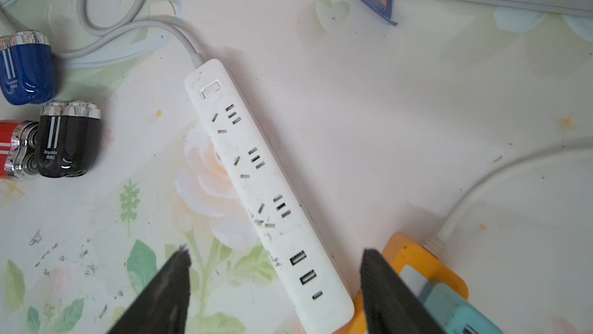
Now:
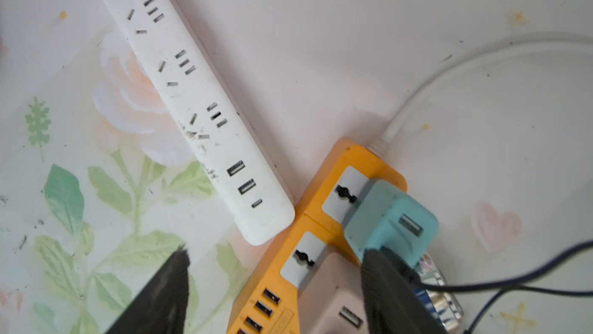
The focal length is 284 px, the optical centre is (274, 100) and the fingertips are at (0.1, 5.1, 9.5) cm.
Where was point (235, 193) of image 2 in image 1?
[297, 283]
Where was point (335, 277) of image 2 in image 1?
out of view
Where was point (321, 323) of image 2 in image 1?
out of view
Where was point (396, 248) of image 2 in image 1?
out of view
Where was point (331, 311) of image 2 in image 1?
out of view
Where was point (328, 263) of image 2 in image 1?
out of view
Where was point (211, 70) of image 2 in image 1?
[277, 164]
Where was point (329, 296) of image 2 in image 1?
out of view
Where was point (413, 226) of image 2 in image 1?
out of view
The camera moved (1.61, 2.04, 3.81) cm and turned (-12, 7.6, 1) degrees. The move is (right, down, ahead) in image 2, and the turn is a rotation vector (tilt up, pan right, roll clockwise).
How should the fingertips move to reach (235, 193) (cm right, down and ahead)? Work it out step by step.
Match in image 1: (297, 283)
Lens distortion: small
Without the rotation = (297, 283) rotated by (12, -7.6, -1) degrees = (261, 207)
Shift in x = 261 − 235 = 26 px
Pixels from centre = 261 − 274 = -13 px
Depth = (focal length × move right − pixels from centre × move ahead) ÷ shift = (284 × 1.61 − (-13) × 3.81) ÷ 26 = (457.24 − (-49.53)) ÷ 26 = 506.77 ÷ 26 = 19.5 cm
Right of the camera ≈ -2.7 cm
Down from the camera ≈ 6.0 cm
Offset = (right, down, depth) − fingertips = (-2.7, 6.0, 19.5) − (0.1, 5.1, 9.5) = (-2.8, 0.9, 10.0) cm
Would closing now pinch that exact spot? no
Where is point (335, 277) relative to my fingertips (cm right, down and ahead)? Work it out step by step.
Match in image 1: out of view, so can't triangulate
Depth by eye ≈ 15.6 cm
Right of the camera ≈ 3.3 cm
Down from the camera ≈ 9.0 cm
Offset = (right, down, depth) − fingertips = (3.3, 9.0, 15.6) − (0.1, 5.1, 9.5) = (3.2, 3.9, 6.1) cm
Would closing now pinch that exact spot? no
